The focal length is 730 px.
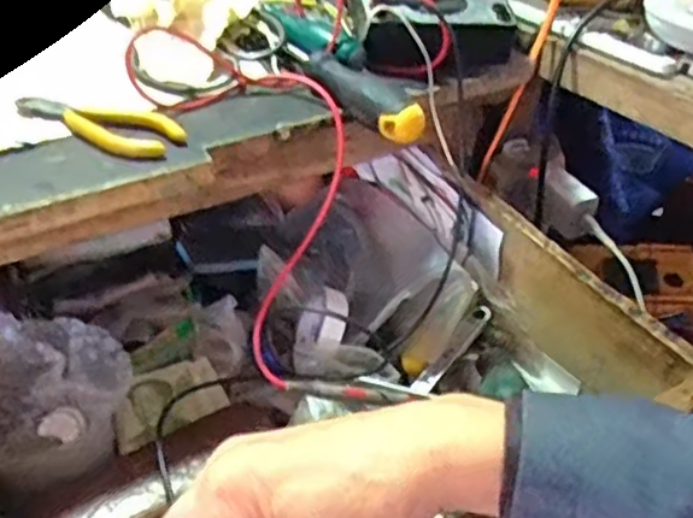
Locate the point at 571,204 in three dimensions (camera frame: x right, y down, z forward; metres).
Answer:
(0.191, -0.047, 0.623)

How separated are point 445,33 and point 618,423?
0.934ft

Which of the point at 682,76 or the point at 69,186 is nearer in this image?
the point at 69,186

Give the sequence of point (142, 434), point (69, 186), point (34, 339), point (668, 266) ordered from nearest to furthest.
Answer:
point (69, 186) < point (34, 339) < point (142, 434) < point (668, 266)

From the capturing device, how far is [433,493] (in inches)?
11.40

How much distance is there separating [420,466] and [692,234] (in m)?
0.749

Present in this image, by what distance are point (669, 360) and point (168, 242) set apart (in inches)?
13.98

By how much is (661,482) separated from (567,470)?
0.117 ft

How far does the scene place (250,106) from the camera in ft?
1.527

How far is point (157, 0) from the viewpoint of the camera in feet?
1.660

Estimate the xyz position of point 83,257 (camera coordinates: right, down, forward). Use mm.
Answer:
(-188, -1, 524)

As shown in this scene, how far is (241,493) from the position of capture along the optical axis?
286 mm

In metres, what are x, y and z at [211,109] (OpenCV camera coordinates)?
(-0.085, -0.094, 0.460)

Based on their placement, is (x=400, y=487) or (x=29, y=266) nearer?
(x=400, y=487)

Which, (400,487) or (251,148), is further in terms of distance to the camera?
(251,148)

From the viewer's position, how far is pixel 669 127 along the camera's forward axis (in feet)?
1.668

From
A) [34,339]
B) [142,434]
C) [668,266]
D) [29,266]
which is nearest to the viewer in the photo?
[34,339]

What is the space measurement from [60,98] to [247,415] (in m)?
0.225

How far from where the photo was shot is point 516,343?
21.58 inches

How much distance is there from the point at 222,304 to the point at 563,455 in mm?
279

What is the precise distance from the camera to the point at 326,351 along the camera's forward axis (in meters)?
0.488

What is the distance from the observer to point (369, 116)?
0.437 metres

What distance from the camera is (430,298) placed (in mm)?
520
